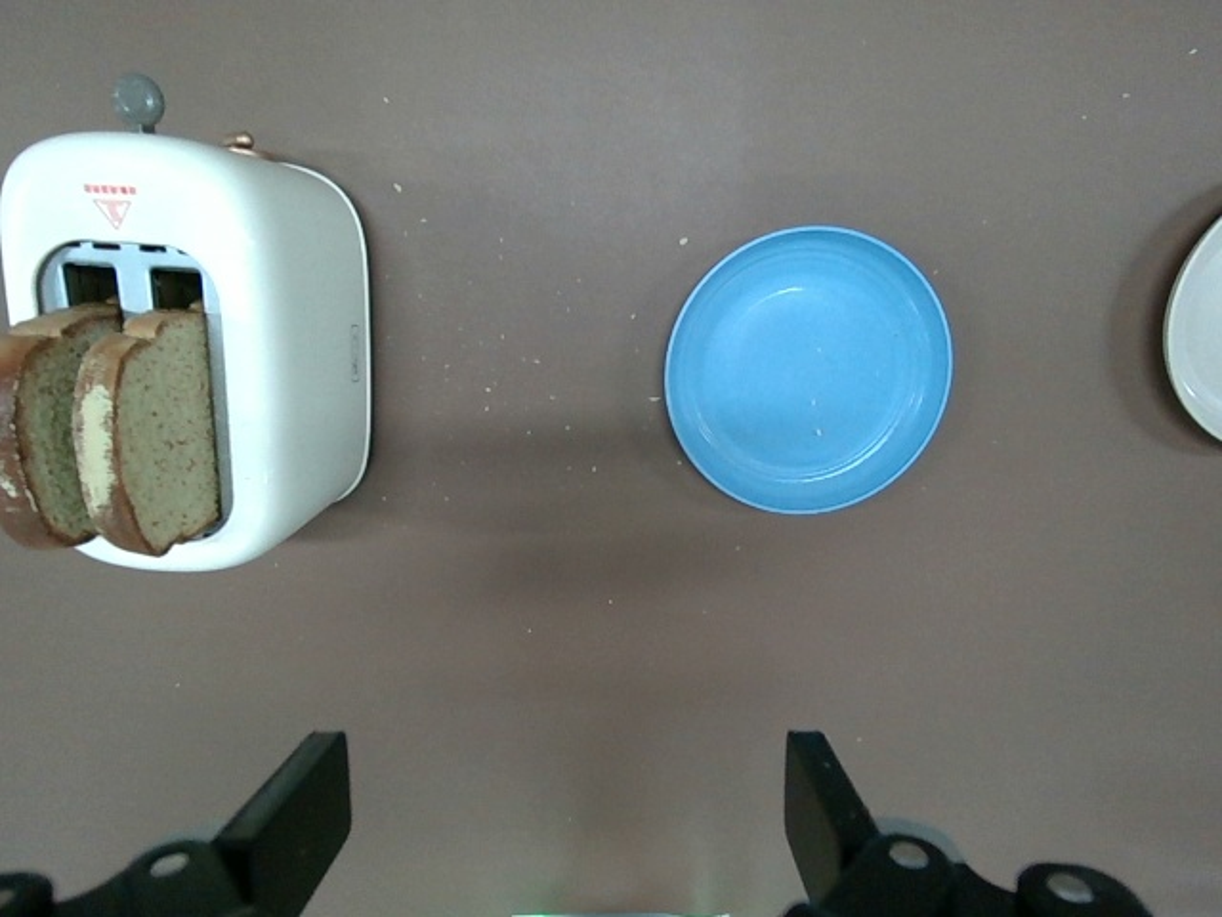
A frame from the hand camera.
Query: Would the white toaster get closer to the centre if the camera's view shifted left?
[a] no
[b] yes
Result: b
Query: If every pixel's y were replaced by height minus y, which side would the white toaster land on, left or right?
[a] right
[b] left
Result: b
